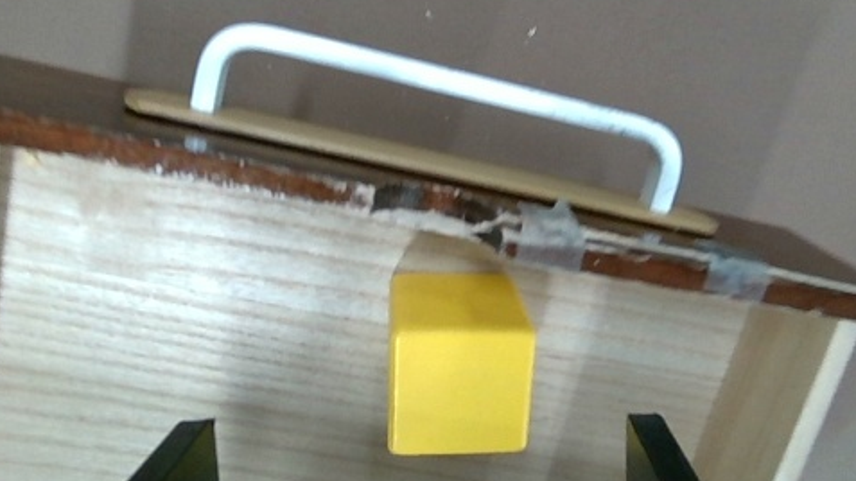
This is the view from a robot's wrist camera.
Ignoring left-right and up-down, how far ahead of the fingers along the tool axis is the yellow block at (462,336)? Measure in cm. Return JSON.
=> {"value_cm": 6.1}
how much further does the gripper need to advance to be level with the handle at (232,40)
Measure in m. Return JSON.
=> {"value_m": 0.063}
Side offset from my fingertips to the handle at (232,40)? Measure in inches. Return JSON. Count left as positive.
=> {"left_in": 2.4}
